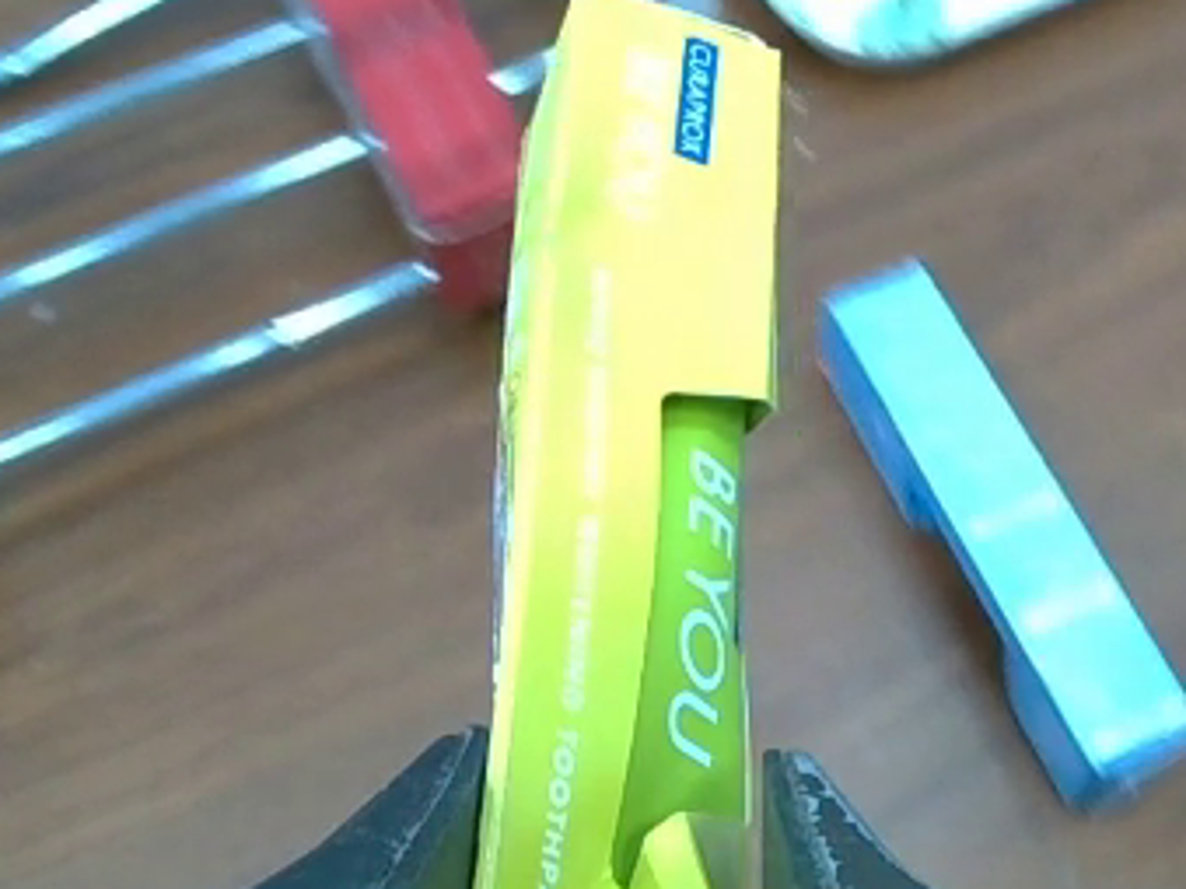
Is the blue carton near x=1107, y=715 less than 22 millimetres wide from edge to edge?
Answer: No.
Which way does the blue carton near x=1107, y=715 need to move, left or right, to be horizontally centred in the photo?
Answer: Left.
